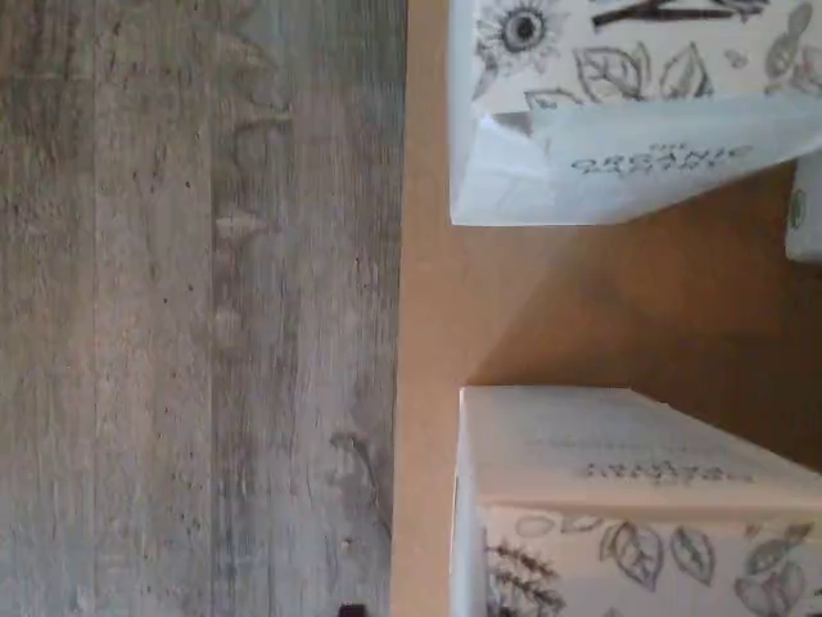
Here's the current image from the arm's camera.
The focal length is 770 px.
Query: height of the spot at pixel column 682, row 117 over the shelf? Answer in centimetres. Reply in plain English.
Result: The spot at pixel column 682, row 117 is 18.3 centimetres above the shelf.
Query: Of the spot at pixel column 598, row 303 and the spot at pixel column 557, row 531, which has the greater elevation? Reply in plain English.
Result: The one that's higher is the spot at pixel column 557, row 531.
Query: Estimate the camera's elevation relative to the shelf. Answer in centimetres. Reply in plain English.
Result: The camera is 30.1 centimetres above the shelf.
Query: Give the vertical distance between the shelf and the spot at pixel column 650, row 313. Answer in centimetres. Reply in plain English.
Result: Relative to the shelf, the height of the spot at pixel column 650, row 313 is 0.0 centimetres.
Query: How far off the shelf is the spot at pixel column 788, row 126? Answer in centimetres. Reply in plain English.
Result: The spot at pixel column 788, row 126 is 17.7 centimetres above the shelf.
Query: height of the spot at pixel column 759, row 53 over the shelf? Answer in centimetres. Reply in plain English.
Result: Relative to the shelf, the height of the spot at pixel column 759, row 53 is 18.8 centimetres.
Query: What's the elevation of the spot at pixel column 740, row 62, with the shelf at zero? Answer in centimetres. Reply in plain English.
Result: The spot at pixel column 740, row 62 is 18.8 centimetres above the shelf.
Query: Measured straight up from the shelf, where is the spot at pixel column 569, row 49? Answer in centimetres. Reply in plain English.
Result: The spot at pixel column 569, row 49 is 18.5 centimetres above the shelf.
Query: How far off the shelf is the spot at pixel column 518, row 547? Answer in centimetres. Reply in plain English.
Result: Measured up from the shelf, the spot at pixel column 518, row 547 is at 18.6 centimetres.
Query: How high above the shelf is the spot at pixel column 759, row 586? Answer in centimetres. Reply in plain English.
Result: Relative to the shelf, the height of the spot at pixel column 759, row 586 is 18.8 centimetres.
